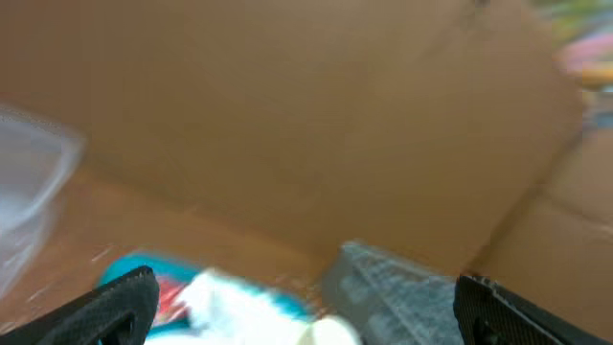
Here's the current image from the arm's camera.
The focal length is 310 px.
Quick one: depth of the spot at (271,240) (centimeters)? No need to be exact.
70 cm.
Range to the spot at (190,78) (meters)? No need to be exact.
0.53 m.
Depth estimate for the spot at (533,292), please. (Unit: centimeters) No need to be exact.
87 cm.
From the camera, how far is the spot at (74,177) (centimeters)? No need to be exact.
49 cm.
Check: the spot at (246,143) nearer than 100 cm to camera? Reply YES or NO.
YES.
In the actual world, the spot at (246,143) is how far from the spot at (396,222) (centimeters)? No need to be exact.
46 cm.
